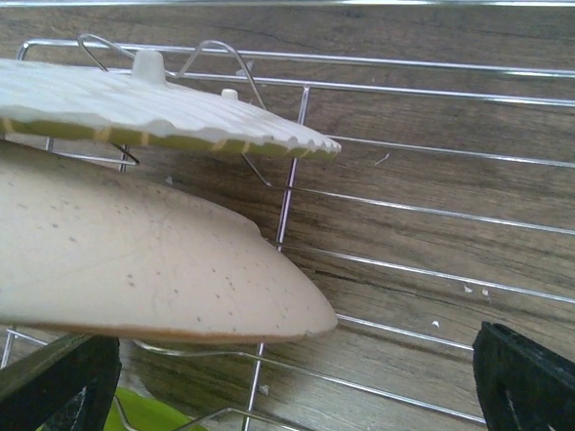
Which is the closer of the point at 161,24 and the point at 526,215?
the point at 526,215

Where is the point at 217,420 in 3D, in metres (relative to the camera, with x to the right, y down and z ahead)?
(-0.043, 0.124, 0.232)

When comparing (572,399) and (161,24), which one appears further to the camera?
(161,24)

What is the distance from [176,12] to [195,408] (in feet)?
0.868

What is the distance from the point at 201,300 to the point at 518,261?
18.7 cm

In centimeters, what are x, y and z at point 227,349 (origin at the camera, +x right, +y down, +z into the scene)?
(-3.6, 8.2, 23.4)

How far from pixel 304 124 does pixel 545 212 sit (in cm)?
13.9

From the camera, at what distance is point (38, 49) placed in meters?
0.294

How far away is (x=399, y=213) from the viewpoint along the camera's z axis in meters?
0.213

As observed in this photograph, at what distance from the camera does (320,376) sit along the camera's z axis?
216mm

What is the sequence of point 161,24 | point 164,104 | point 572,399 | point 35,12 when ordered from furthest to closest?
point 35,12
point 161,24
point 164,104
point 572,399

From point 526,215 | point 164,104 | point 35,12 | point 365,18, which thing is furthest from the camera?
point 35,12

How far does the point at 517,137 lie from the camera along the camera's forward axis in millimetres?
199

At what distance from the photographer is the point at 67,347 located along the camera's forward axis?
0.077 metres

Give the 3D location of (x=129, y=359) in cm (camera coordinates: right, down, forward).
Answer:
(-10.4, 9.5, 25.2)

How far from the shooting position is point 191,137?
0.076 m

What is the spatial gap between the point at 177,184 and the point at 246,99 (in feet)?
0.236

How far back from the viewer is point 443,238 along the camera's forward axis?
205 millimetres

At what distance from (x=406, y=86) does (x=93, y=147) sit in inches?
8.56

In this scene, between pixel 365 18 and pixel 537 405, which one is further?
pixel 365 18

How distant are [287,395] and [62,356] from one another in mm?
172

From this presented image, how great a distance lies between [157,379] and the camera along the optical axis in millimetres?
245

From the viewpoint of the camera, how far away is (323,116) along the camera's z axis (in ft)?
0.750
